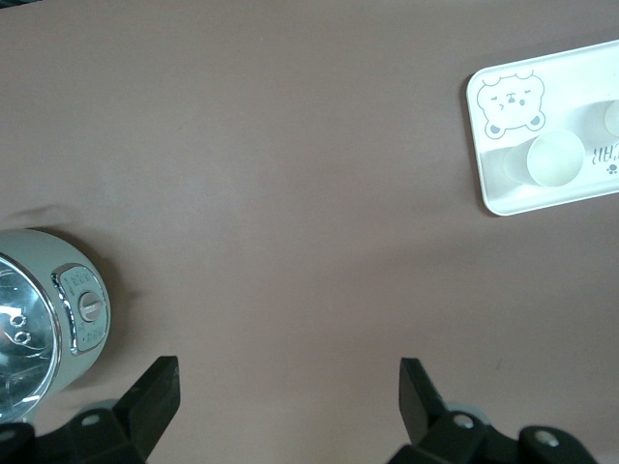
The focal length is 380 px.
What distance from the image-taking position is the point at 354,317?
592mm

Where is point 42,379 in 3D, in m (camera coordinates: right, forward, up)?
(-0.368, 0.506, -0.195)

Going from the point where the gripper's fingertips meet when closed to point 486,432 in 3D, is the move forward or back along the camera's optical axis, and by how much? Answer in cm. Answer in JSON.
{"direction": "back", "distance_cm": 6.3}

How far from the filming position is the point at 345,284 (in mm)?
587

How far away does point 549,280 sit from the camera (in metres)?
0.591

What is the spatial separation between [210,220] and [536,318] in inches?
21.21

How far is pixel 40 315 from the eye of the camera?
1.677ft

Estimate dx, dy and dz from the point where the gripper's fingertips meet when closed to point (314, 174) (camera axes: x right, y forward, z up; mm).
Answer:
(14, 405, 156)

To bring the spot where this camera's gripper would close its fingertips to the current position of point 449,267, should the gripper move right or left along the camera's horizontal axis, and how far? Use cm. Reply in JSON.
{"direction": "right", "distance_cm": 22.4}

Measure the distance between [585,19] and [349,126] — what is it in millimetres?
382

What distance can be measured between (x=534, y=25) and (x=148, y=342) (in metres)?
0.763

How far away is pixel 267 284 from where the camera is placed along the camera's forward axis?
586mm

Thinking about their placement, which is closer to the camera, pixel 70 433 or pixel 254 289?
pixel 70 433

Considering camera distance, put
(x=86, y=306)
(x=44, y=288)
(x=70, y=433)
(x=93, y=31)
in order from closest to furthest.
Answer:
(x=70, y=433), (x=44, y=288), (x=86, y=306), (x=93, y=31)

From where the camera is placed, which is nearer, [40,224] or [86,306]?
[86,306]

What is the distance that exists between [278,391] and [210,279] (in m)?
0.210

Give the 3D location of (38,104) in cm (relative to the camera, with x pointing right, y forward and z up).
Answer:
(-40.9, 55.3, 19.6)

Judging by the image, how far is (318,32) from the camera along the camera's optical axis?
548mm

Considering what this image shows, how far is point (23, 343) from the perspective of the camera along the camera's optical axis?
52.1 cm

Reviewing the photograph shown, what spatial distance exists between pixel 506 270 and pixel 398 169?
0.234 m

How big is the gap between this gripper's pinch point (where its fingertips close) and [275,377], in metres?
0.469

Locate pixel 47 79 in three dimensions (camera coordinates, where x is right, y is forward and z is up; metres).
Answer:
(-0.391, 0.550, 0.232)

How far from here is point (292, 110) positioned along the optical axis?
0.559 metres

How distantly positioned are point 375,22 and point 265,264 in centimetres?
39.6

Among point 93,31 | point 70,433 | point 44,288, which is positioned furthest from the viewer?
point 93,31

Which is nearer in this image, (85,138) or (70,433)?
(70,433)

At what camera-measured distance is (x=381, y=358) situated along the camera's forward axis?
0.600m
